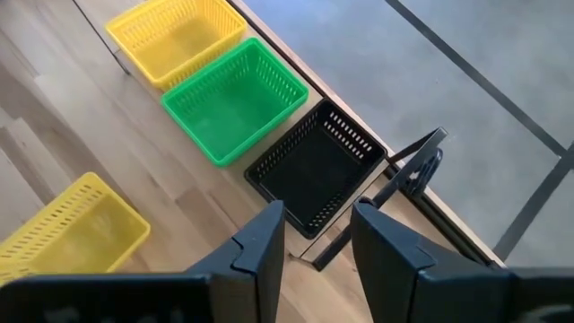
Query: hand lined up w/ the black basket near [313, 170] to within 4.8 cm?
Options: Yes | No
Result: No
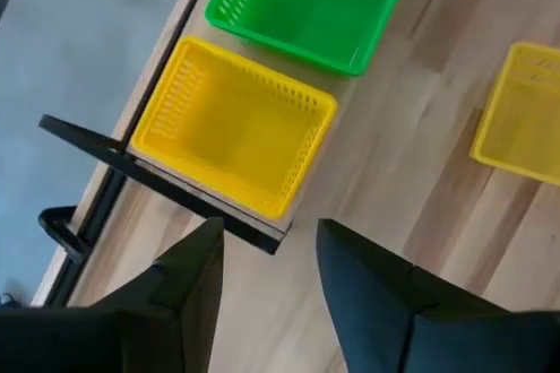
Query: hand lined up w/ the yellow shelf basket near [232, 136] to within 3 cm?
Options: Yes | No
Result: No
